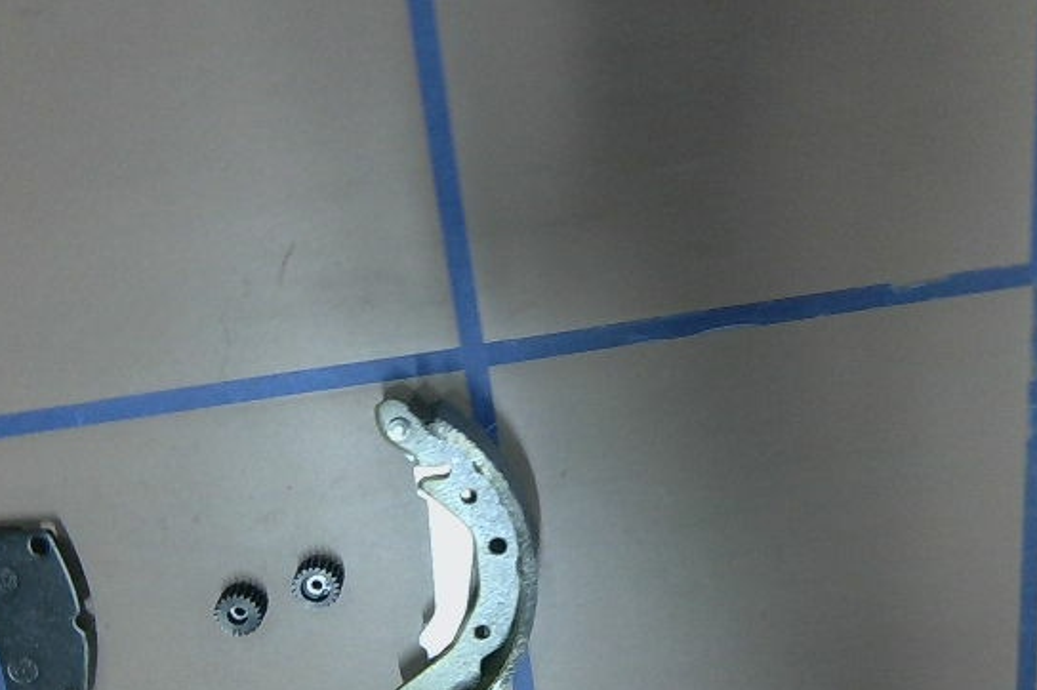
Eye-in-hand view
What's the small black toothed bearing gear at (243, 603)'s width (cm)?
2.2
